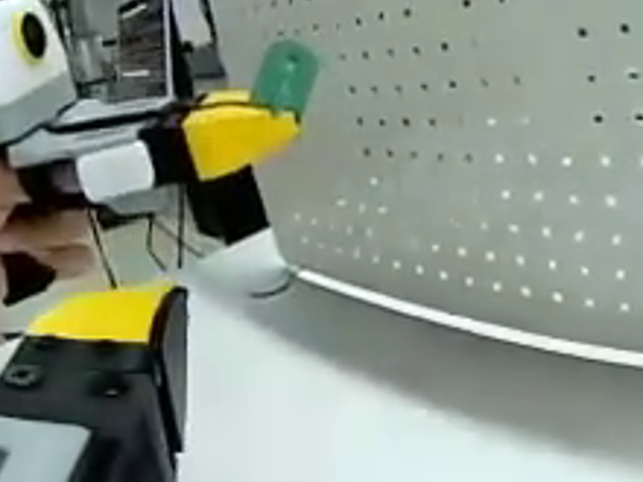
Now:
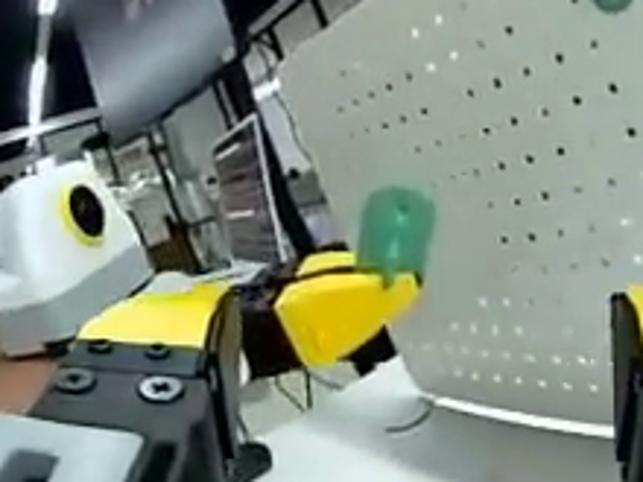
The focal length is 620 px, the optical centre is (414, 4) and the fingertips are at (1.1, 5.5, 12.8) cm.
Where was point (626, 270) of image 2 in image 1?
[487, 166]
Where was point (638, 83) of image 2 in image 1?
out of view
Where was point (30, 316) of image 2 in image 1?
out of view
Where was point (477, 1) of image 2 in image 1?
out of view
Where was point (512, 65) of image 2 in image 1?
out of view
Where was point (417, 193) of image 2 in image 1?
[308, 50]
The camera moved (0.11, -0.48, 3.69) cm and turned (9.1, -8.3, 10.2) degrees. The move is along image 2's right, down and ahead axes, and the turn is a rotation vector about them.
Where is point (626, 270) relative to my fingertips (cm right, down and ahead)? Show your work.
Match in image 1: (487, 166)
Lens distortion: too large to triangulate
Depth ≈ 32.7 cm
Right of the camera ≈ 12.5 cm
Down from the camera ≈ 15.7 cm
Offset = (right, down, depth) - fingertips = (12.5, 15.7, 32.7) - (1.1, 5.5, 12.8) = (11.4, 10.2, 19.9) cm
Between the fingers? no
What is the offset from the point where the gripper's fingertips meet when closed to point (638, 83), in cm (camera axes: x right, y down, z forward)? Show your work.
Match in image 1: out of view, so can't triangulate
Depth ≈ 30.4 cm
Right of the camera ≈ 11.6 cm
Down from the camera ≈ 4.1 cm
Offset = (right, down, depth) - fingertips = (11.6, 4.1, 30.4) - (1.1, 5.5, 12.8) = (10.5, -1.4, 17.6) cm
Between the fingers? no
